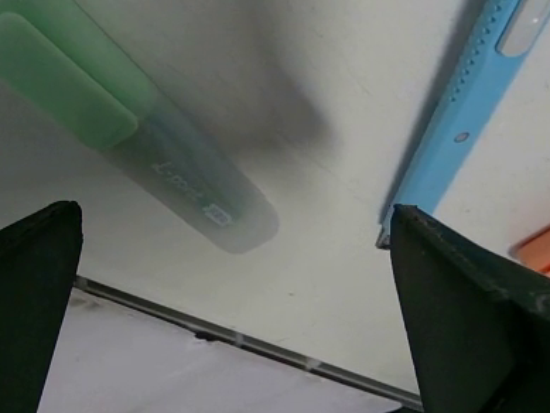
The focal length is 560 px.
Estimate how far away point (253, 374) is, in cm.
29.2
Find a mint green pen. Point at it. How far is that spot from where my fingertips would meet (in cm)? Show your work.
Where the fingertips would meet: at (232, 215), depth ≈ 14.9 cm
Mint green pen: at (19, 26), depth ≈ 10.6 cm
Forward = object depth − fingertip depth = 10.6 − 14.9 = -4.3 cm
Right of the fingertips ≈ -3.9 cm
Down from the fingertips ≈ -4.1 cm
Distance = √(forward² + right² + down²) = √((-4.3)² + (-3.9)² + (-4.1)²) = 7.1 cm
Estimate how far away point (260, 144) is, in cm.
16.9
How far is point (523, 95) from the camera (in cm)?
17.9
